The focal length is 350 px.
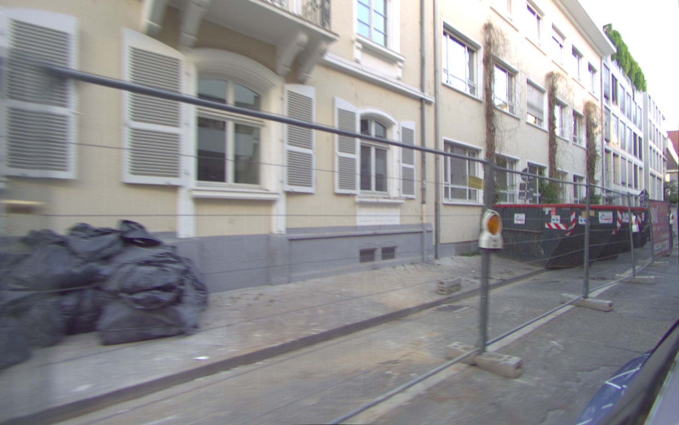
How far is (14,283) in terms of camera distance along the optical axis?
4002 mm

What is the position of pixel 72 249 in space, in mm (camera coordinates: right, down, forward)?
(-3307, 501, 4426)

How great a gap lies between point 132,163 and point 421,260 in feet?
25.6

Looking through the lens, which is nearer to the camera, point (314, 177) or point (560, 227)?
point (314, 177)

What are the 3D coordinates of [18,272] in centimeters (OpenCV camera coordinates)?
(-372, 73, 414)

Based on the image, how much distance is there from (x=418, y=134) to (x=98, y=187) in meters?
8.22

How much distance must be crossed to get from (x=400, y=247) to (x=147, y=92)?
886cm

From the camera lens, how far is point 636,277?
800 centimetres

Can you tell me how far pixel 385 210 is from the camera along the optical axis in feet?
30.8

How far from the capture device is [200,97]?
160cm

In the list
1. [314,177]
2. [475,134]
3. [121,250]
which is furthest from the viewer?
[475,134]

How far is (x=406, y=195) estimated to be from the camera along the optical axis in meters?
10.0

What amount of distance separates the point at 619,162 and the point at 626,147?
8.07 feet

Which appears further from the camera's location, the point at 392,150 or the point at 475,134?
the point at 475,134

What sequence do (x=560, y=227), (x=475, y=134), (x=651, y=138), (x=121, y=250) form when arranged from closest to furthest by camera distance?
(x=121, y=250), (x=560, y=227), (x=475, y=134), (x=651, y=138)

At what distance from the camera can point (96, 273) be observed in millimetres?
4442

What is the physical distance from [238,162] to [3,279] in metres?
4.69

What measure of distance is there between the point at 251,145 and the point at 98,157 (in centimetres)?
315

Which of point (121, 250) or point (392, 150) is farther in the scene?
point (392, 150)

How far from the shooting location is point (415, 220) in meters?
10.3

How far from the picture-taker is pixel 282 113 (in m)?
1.72

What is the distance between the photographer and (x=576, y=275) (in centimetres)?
895

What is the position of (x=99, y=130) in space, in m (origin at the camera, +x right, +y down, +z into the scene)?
(-3.48, -1.10, 5.18)
